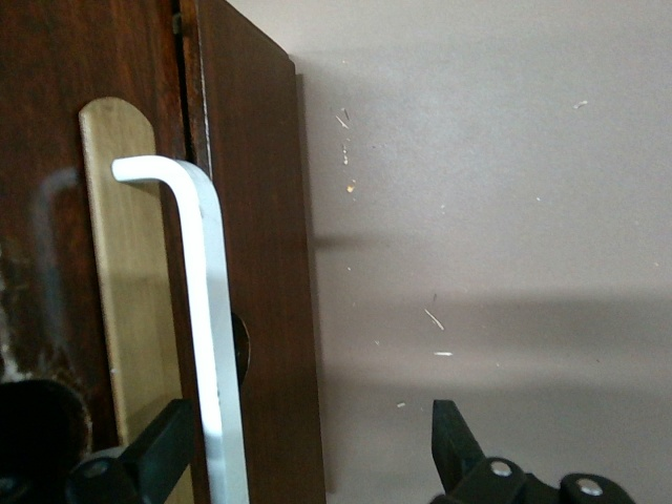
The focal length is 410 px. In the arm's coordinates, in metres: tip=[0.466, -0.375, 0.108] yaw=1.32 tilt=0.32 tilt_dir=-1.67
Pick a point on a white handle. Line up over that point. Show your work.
White handle: at (210, 347)
Going straight down, the gripper lands at: (378, 325)
Error right in the picture ≈ -0.019 m
Error up in the picture ≈ 0.038 m, ignoring height (the point only appears below the landing spot because of the viewpoint)
Picture right, in the arm's axes = (cos(yaw), sin(yaw)) = (cos(1.32), sin(1.32)) = (0.248, 0.969)
Picture up, in the arm's axes = (-sin(yaw), cos(yaw)) = (-0.969, 0.248)
Move = error right × picture right + error up × picture up = -0.019 × (0.248, 0.969) + 0.038 × (-0.969, 0.248) = (-0.042, -0.009) m
Goal = tip + move = (0.466, -0.375) + (-0.042, -0.009) = (0.424, -0.384) m
Distance to move = √((-0.042)² + (-0.009)²) = 0.043 m
Already lined up (within 0.02 m)? 0.043 ≥ 0.02, so no
